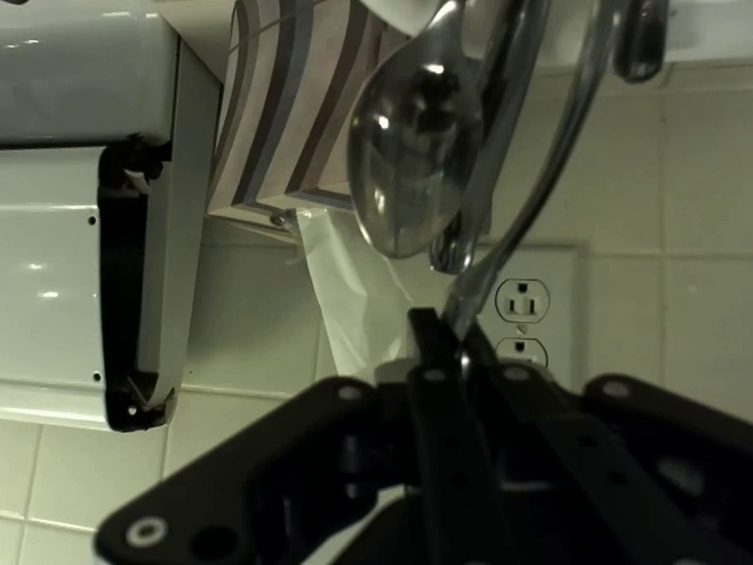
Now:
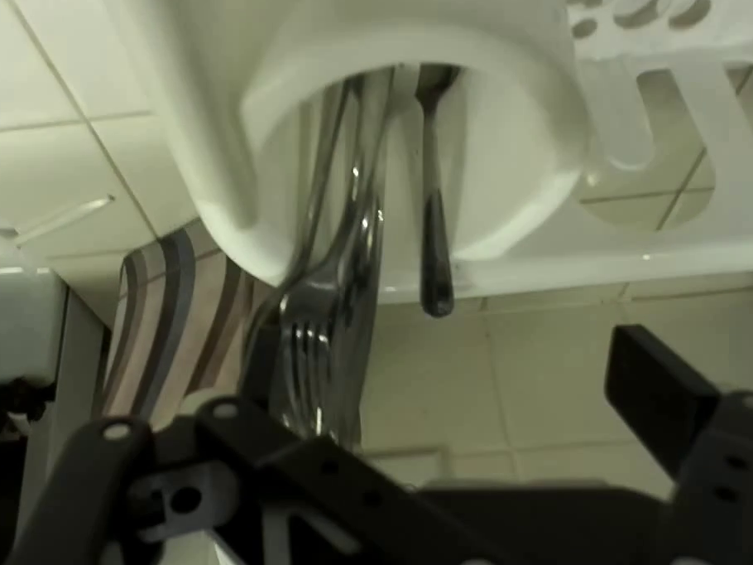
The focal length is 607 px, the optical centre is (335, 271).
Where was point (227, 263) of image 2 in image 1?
[352, 6]
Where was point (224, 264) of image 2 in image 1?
[348, 9]
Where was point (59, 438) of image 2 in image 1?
[177, 200]
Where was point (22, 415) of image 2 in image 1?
[139, 173]
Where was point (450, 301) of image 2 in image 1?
[658, 62]
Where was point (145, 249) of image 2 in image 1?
out of view
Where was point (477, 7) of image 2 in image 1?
out of view
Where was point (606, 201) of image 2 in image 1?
out of view
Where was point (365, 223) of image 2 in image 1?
out of view
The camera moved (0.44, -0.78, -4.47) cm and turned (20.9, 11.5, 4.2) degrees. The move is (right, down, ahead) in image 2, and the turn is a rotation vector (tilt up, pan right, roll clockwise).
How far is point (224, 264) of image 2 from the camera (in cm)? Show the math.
Match in image 1: (348, 9)
Lens distortion: small
Corrected for the turn = (348, 9) rotated by (-20.9, -11.5, -4.2) degrees = (217, 247)
Disparity in y = 247 - 264 = -17 px
Pixels from centre = 247 - 271 = -24 px
Depth = (focal length × move down - pixels from centre × move ahead) / disparity = (607 × (-0.78) - (-24) × (-4.47)) / (-17) = (-473.46 - 107.28) / (-17) = -580.74 / (-17) = 34.2 cm
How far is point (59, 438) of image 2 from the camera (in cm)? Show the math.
Match in image 1: (177, 200)
Lens distortion: small
Corrected for the turn = (177, 200) rotated by (-20.9, -11.5, -4.2) degrees = (33, 447)
Disparity in x = 33 - 59 = -26 px
Pixels from centre = 33 - 335 = -302 px
Depth = (focal length × move right - pixels from centre × move ahead) / disparity = (607 × 0.44 - (-302) × (-4.47)) / (-26) = (267.08 - 1349.94) / (-26) = -1082.86 / (-26) = 41.6 cm
